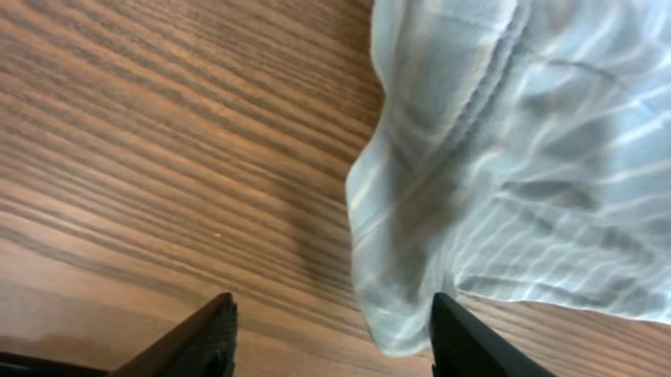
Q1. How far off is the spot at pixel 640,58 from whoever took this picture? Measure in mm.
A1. Around 88 mm.

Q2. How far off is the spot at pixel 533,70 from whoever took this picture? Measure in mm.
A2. 84 mm, roughly.

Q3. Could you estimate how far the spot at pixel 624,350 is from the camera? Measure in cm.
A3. 20.6 cm, roughly.

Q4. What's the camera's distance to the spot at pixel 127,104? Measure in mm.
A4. 105 mm or so.

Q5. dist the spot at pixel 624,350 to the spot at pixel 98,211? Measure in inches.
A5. Close to 11.5 in.

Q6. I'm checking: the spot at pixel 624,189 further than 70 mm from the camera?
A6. yes

